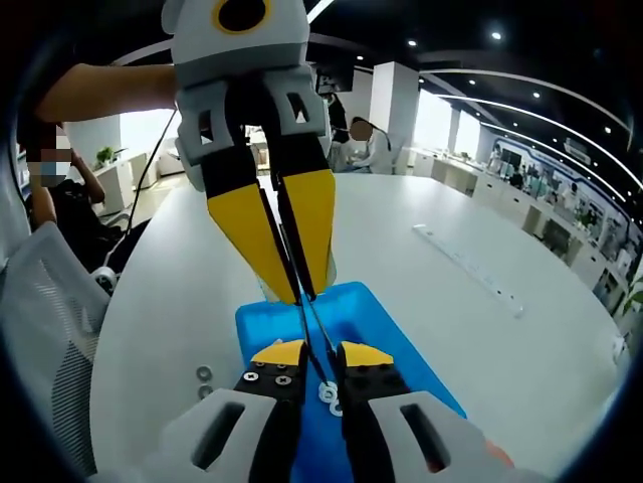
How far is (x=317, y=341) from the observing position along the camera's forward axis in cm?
19.5

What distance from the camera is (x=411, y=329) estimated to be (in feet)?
0.707

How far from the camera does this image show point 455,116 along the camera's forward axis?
12.642 feet

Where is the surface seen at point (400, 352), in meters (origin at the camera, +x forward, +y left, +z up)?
(0.150, -0.063, -0.087)

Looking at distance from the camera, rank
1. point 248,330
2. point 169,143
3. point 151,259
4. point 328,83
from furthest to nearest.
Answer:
point 169,143
point 328,83
point 151,259
point 248,330

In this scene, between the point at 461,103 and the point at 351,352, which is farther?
the point at 461,103

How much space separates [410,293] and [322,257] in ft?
0.758

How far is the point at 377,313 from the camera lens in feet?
0.585

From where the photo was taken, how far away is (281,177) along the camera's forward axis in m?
0.080

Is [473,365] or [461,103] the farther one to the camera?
[461,103]

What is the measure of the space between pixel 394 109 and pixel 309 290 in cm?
430.1

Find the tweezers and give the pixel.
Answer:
(313, 358)

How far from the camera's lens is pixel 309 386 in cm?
15.3

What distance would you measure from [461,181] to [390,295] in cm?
304.8

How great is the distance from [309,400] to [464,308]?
0.236m

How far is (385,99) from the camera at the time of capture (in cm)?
321.0

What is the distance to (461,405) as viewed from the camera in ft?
0.424

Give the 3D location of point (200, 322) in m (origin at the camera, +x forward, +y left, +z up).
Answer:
(0.196, 0.136, -0.084)
